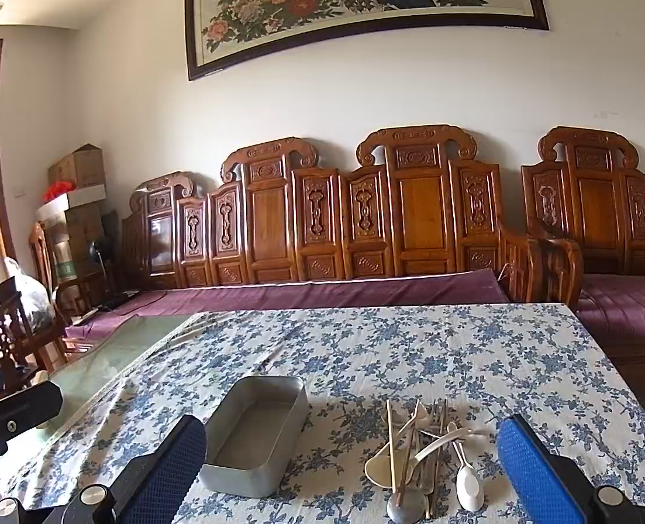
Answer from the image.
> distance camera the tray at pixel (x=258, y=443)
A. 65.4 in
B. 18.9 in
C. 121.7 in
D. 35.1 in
B. 18.9 in
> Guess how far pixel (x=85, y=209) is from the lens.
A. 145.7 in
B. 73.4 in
B. 73.4 in
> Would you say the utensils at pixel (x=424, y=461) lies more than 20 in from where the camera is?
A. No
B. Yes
A. No
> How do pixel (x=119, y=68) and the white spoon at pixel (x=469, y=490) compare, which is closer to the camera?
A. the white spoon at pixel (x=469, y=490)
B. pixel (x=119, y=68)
A. the white spoon at pixel (x=469, y=490)
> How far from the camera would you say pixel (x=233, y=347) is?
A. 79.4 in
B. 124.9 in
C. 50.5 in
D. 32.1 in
D. 32.1 in
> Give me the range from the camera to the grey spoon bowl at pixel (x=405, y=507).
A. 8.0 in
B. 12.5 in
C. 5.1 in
B. 12.5 in
